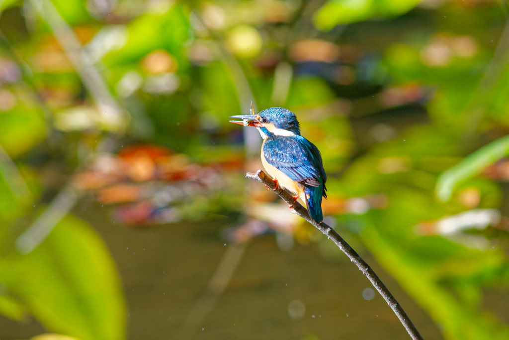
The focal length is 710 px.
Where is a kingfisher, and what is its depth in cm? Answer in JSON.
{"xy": [290, 157], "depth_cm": 68.2}
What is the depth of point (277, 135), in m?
0.70
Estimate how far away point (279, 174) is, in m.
0.69
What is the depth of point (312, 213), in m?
0.67
